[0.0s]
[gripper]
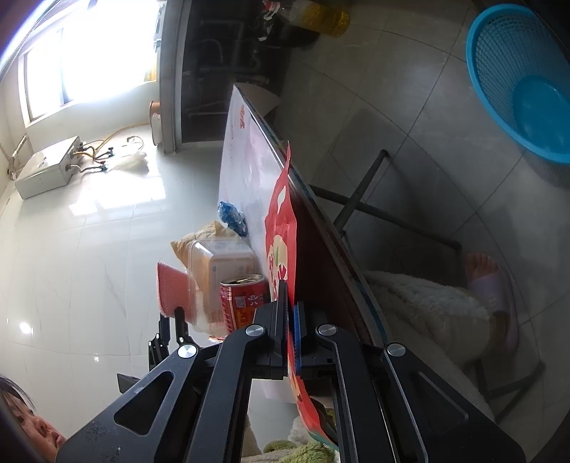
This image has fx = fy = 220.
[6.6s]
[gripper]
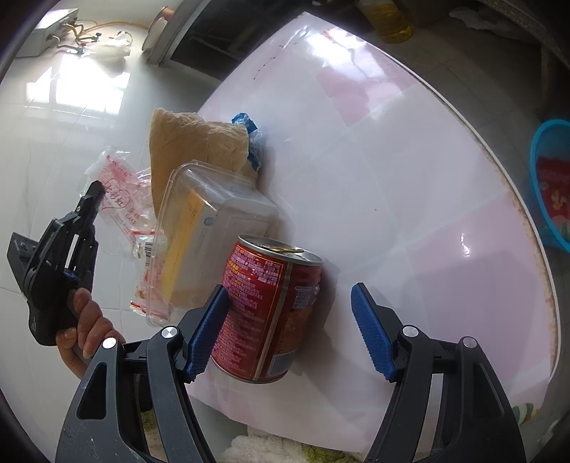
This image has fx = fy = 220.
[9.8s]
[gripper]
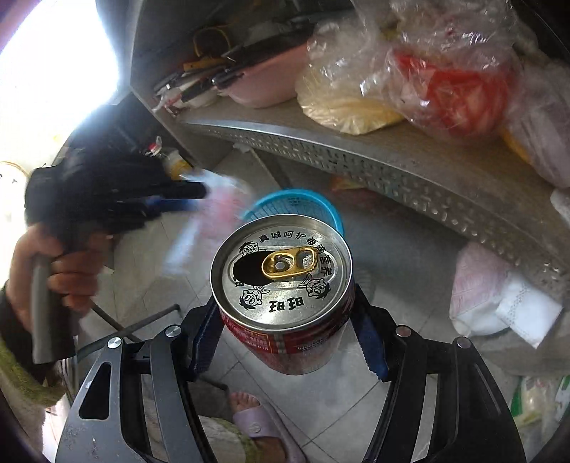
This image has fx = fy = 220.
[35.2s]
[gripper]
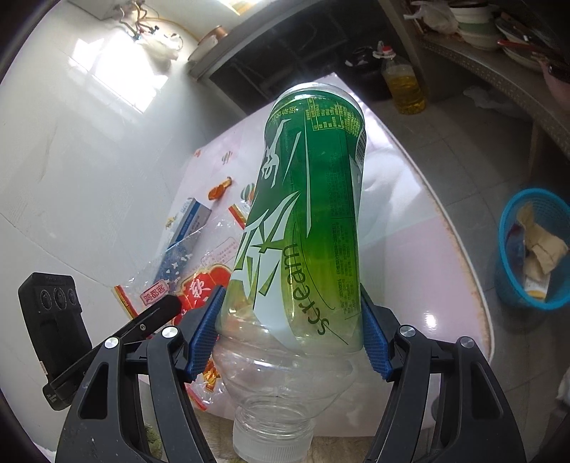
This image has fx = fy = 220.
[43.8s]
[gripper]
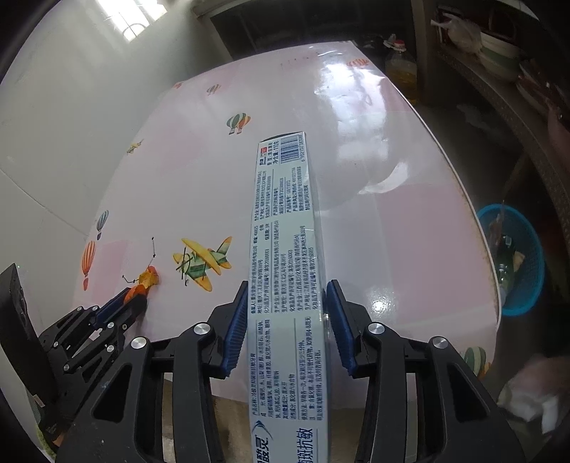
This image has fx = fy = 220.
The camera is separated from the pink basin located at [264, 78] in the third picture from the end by 30.8 centimeters.
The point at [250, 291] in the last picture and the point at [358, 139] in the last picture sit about 16.9 centimeters from each other.
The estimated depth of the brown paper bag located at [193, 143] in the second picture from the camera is 17.3 centimeters.
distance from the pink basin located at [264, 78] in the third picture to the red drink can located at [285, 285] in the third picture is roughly 36.6 centimeters
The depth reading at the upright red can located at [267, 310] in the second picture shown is 12.8 centimeters.
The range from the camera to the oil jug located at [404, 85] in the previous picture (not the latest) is 71.2 centimeters.
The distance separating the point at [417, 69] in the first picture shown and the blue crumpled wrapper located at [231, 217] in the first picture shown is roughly 65.9 centimeters.
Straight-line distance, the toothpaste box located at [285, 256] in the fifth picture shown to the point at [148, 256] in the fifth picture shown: 18.9 centimeters.
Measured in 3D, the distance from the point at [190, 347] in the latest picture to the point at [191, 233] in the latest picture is 15.6 centimeters.
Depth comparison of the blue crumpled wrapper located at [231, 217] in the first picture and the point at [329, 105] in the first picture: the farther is the point at [329, 105] in the first picture.
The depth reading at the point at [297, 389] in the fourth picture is 7.8 centimeters.
